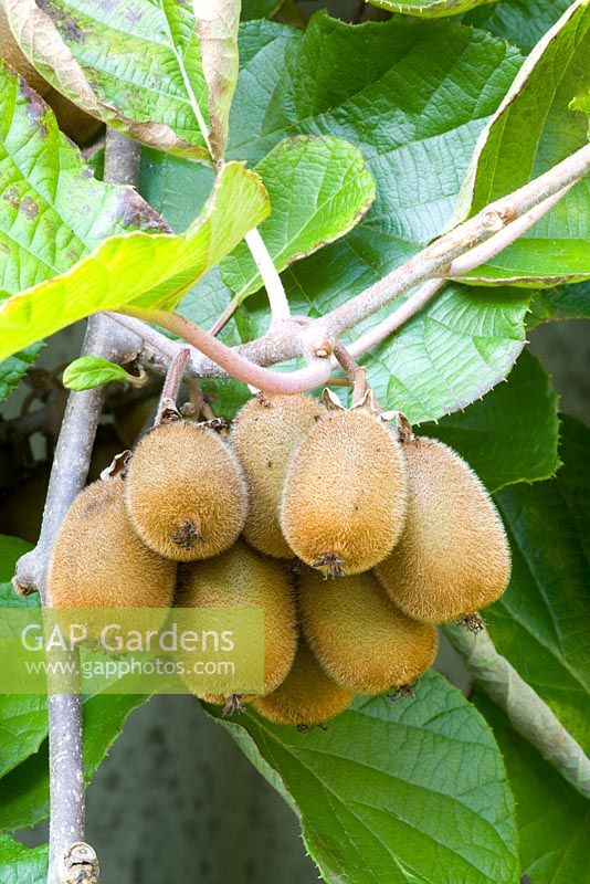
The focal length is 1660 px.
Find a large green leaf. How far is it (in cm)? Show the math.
Position in the image: (406, 176)
Edge pixels: (323, 13), (439, 414)
Apparent size = sqrt((439 - 323)^2 + (414 - 13)^2) = 417 px
Physical size ≈ 16.7 cm
Depth = focal length * physical size / apparent size = 1660 * 16.7 / 417 = 66.5 cm
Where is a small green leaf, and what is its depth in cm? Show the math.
Position in the image: (304, 203)
Edge pixels: (233, 290), (351, 145)
Apparent size = sqrt((351 - 233)^2 + (290 - 145)^2) = 187 px
Physical size ≈ 7.1 cm
Depth = focal length * physical size / apparent size = 1660 * 7.1 / 187 = 63.0 cm
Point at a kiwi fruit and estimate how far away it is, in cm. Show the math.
Position in the image: (445, 540)
Edge pixels: (441, 443), (450, 620)
Apparent size = sqrt((450 - 441)^2 + (620 - 443)^2) = 177 px
Physical size ≈ 5.5 cm
Depth = focal length * physical size / apparent size = 1660 * 5.5 / 177 = 51.6 cm
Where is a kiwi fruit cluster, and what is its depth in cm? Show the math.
Position in the image: (294, 543)
Edge pixels: (65, 519), (509, 566)
Apparent size = sqrt((509 - 65)^2 + (566 - 519)^2) = 446 px
Physical size ≈ 14.0 cm
Depth = focal length * physical size / apparent size = 1660 * 14.0 / 446 = 52.1 cm
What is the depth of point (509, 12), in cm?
74.8
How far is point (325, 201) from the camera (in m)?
0.631
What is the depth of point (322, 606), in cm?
53.3
